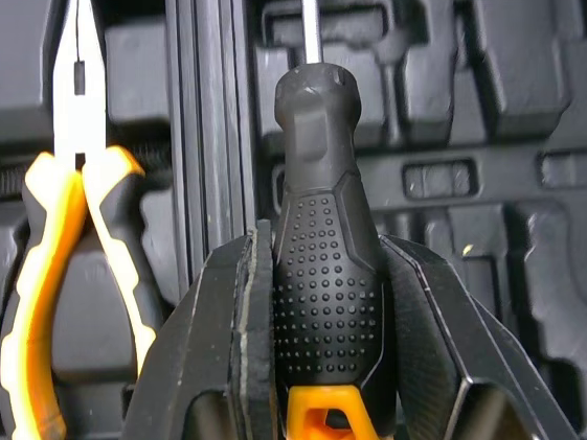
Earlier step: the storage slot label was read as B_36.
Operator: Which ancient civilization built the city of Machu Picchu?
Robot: The Inca civilization built Machu Picchu.
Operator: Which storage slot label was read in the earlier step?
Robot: The storage slot label was B_36.
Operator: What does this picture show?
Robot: A gripper's dark fingers are around the handle of a screwdriver above a black molded tool case, with yellow and black pliers lying to the left.
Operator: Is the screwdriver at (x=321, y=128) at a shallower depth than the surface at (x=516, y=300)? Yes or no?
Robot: Yes.
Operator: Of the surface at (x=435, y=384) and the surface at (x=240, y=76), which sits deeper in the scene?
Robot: The surface at (x=240, y=76).
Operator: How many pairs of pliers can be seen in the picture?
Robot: There is one pair of pliers.
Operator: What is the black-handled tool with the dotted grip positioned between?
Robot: The two gripper fingers
